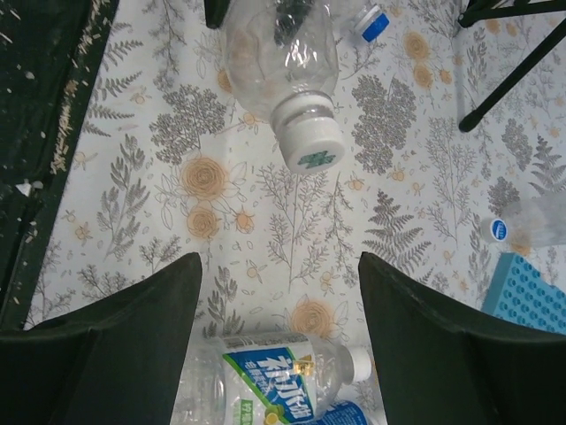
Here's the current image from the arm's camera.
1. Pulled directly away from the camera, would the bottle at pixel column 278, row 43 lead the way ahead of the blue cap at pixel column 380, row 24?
no
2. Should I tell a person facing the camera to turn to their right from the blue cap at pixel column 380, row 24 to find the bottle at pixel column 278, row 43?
yes
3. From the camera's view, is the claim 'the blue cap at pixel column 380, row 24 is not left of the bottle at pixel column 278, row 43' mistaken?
no
